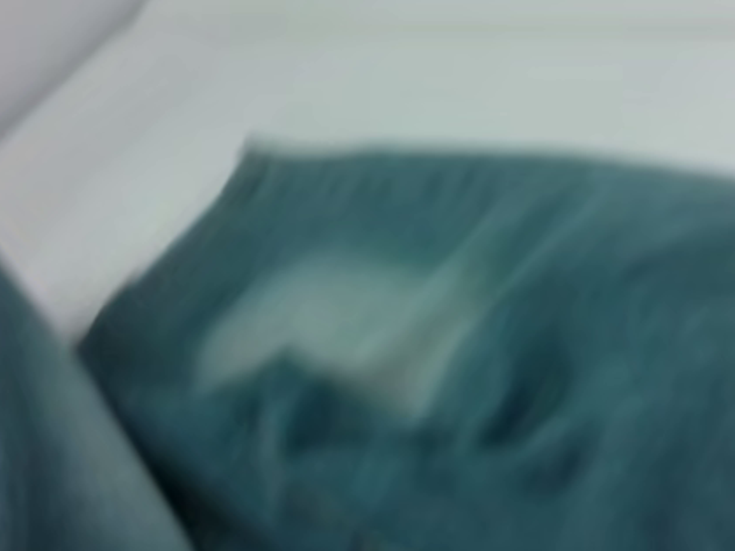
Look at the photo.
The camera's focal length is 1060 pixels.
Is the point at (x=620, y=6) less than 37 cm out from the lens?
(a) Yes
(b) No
(b) No
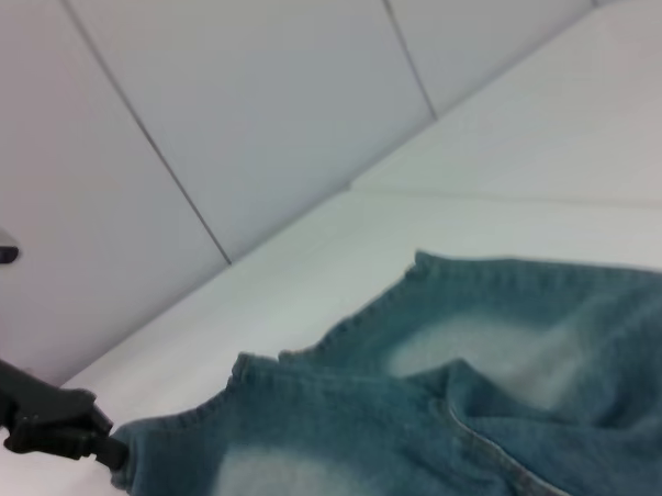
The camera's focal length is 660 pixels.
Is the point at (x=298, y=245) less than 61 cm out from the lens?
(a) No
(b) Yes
(a) No
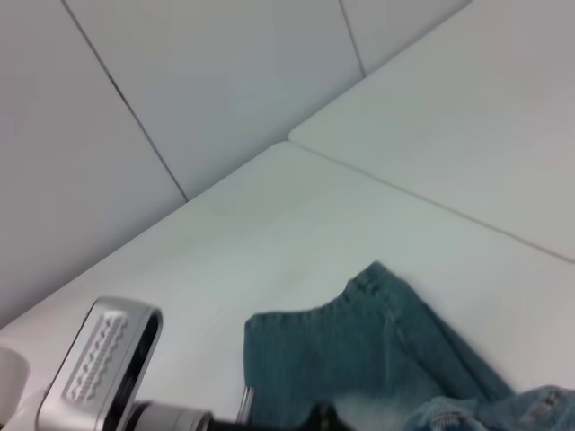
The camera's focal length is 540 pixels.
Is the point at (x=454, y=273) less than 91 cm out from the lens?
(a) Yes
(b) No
(a) Yes
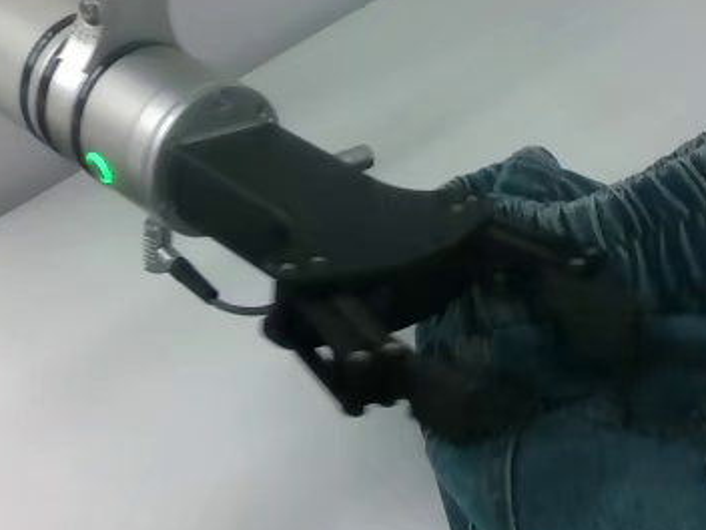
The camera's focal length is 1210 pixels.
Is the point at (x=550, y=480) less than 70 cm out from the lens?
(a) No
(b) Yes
(b) Yes
